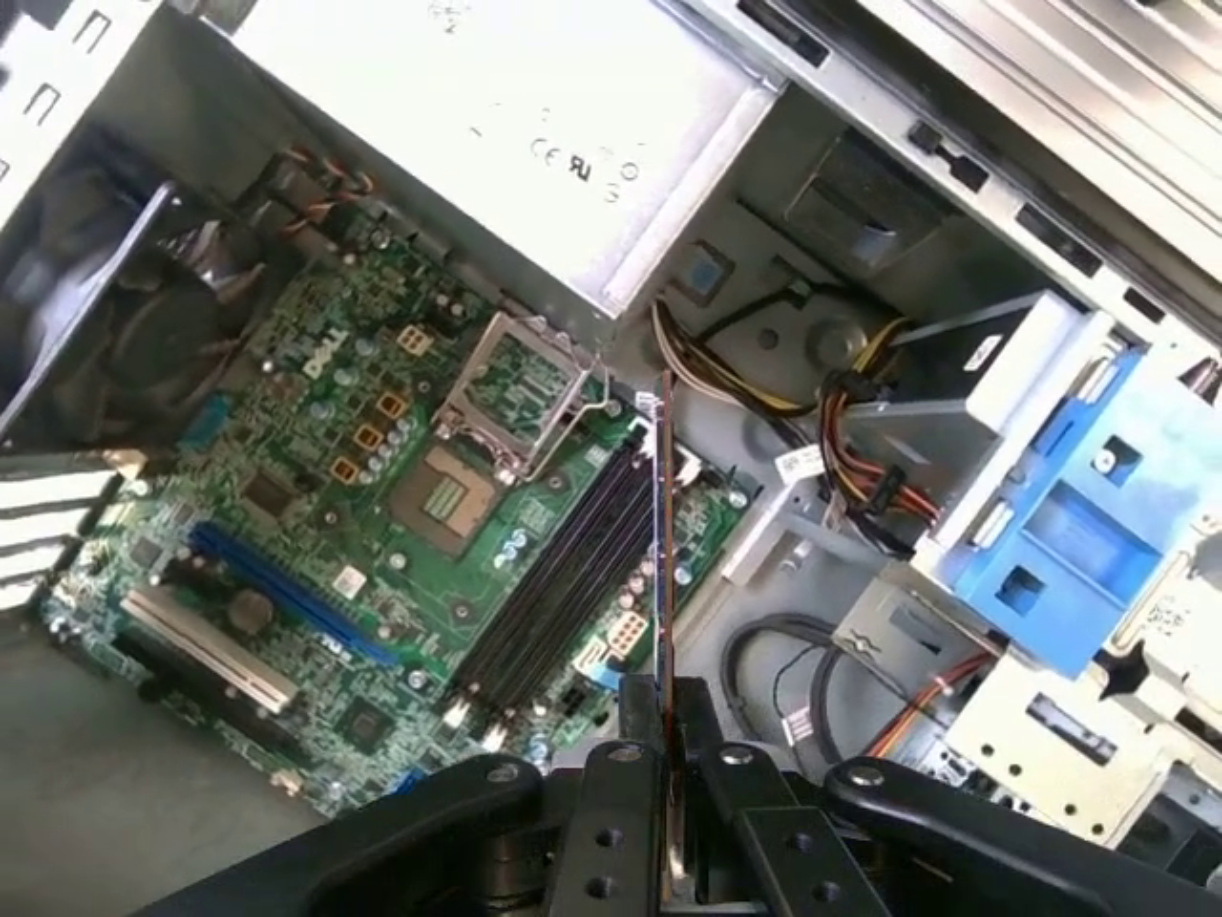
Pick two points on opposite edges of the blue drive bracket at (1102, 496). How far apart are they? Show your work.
Actual span ≈ 8.0 cm
Opposite edges: (1003, 628), (1185, 388)
Apparent span = √((1185 − 1003)² + (628 − 388)²) = 301 px
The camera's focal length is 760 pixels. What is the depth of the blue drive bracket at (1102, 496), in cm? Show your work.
Depth = focal length × actual span ÷ apparent span = 760 × 8.0 ÷ 301 = 20.2 cm
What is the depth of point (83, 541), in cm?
34.7
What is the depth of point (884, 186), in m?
0.205
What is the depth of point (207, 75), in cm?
21.8
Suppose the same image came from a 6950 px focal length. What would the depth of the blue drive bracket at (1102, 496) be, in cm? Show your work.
Depth = focal length × actual span ÷ apparent span = 6950 × 8.0 ÷ 301 = 184.7 cm
